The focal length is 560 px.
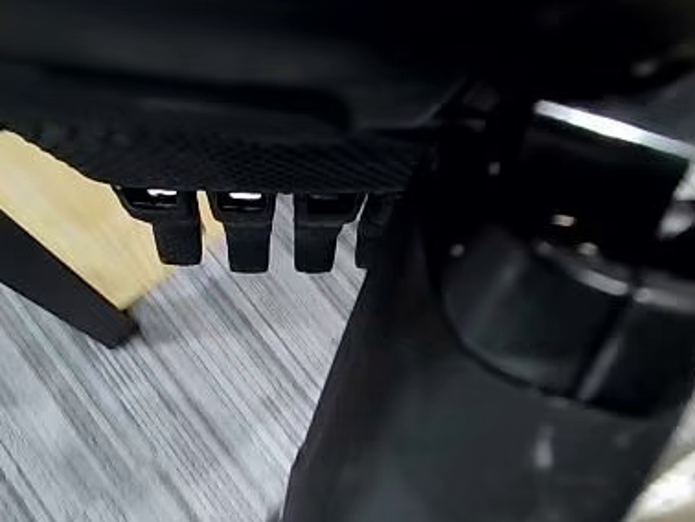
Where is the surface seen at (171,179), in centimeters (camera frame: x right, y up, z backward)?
(-2.7, 1.2, -8.5)

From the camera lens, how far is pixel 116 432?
23.52 inches

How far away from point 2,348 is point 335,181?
26.68 inches

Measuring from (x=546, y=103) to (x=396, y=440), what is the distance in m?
0.036

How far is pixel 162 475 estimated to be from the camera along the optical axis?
58.7cm

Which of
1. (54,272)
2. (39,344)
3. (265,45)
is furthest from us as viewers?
(39,344)

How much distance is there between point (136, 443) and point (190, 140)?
61.1cm

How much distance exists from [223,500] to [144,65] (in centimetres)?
61.5

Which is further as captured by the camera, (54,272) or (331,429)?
(54,272)

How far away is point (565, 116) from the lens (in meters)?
0.055

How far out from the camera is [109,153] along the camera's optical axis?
0.075 metres

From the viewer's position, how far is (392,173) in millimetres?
81

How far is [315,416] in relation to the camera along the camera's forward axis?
80 mm

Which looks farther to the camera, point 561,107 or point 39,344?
point 39,344

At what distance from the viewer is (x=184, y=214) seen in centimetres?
13.9

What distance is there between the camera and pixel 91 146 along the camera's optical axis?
7.2 cm

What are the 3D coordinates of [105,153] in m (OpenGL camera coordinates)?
(-0.033, 0.014, -0.075)

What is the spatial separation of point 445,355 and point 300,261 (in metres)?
0.122

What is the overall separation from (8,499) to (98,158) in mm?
659

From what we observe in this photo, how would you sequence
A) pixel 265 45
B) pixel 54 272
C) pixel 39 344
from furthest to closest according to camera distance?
pixel 39 344 → pixel 54 272 → pixel 265 45

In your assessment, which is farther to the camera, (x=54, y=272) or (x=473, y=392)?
(x=54, y=272)

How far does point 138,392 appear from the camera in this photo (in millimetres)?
614

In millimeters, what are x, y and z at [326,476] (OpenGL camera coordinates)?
(-3, -27, -68)
